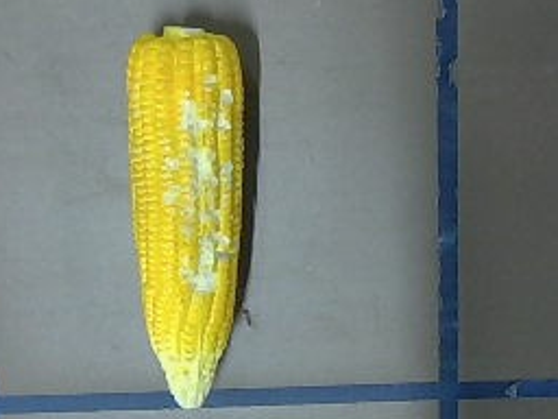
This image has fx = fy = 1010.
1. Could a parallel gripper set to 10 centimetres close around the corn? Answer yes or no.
yes
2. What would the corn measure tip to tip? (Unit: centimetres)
18.0
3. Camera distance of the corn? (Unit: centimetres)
43.4
